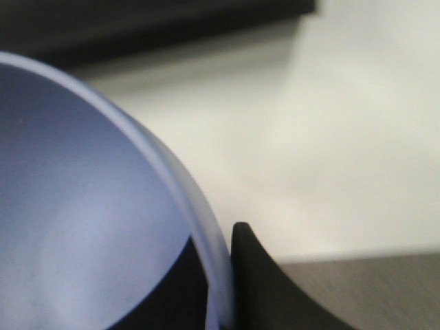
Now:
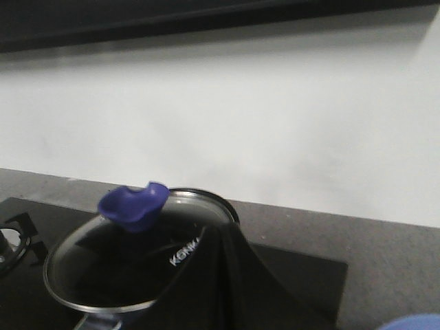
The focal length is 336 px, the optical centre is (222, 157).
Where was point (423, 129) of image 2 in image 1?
[310, 151]
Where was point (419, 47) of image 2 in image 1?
[285, 61]
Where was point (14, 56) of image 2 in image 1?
out of view
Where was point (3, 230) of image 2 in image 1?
out of view
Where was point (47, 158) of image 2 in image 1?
out of view
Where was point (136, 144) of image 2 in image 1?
out of view
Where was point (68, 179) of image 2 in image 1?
out of view
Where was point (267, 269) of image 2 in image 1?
on the gripper
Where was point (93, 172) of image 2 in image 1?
out of view
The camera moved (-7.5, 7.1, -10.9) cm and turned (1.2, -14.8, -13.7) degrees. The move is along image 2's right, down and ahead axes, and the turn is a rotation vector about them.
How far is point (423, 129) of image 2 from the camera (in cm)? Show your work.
Same point in image 1: (310, 151)
Lens distortion: small
Corrected for the turn = (310, 151) rotated by (-1.2, 14.8, 13.7) degrees = (409, 192)
Disparity in y = 192 − 129 = 63 px
Pixels from centre = 192 − 157 = 35 px
Depth = (focal length × move down − pixels from centre × move ahead) / disparity = (336 × 7.1 − 35 × (-10.9)) / 63 = (2385.6 − (-381.5)) / 63 = 2767.1 / 63 = 43.9 cm
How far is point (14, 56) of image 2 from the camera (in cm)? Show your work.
Same point in image 1: out of view, so can't triangulate
Depth ≈ 61.1 cm
